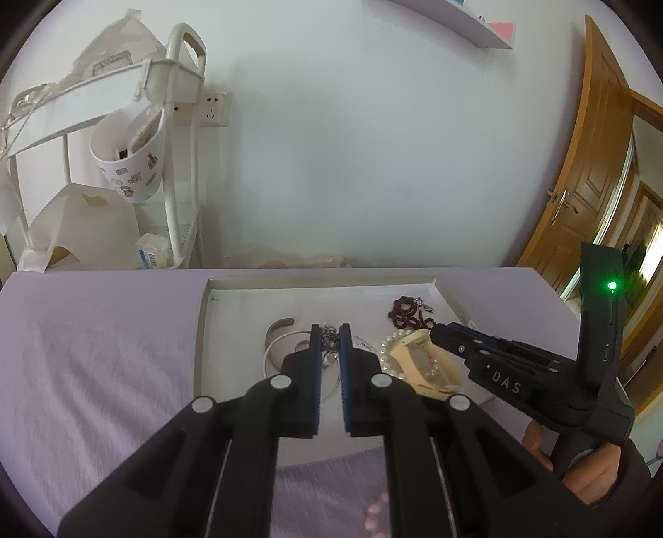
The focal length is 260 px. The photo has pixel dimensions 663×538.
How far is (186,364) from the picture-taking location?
0.633ft

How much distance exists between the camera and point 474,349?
145 mm

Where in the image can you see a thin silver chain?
(329, 331)

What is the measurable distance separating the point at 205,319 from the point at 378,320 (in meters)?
0.19

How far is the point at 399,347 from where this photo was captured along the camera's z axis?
226mm

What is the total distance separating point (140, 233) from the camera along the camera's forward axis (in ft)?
1.57

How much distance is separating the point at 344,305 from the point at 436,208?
24.87 inches

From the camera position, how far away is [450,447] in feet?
0.16

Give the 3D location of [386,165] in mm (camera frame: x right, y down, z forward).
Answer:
(154, -284, 637)

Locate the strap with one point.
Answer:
(418, 360)

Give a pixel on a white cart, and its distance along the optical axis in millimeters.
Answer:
(170, 179), 287 millimeters

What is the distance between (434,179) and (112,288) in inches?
31.92

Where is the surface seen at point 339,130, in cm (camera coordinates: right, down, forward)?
(2.4, -33.8, 55.0)

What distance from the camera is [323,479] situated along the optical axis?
0.461 feet

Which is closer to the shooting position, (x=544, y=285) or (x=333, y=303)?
(x=333, y=303)

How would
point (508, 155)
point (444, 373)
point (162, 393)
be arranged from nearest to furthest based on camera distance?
1. point (162, 393)
2. point (444, 373)
3. point (508, 155)

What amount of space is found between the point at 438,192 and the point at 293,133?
476 millimetres

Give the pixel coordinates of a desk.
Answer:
(103, 351)

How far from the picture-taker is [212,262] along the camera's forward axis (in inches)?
27.05

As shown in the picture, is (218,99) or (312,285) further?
(218,99)

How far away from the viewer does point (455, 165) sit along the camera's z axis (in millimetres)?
681
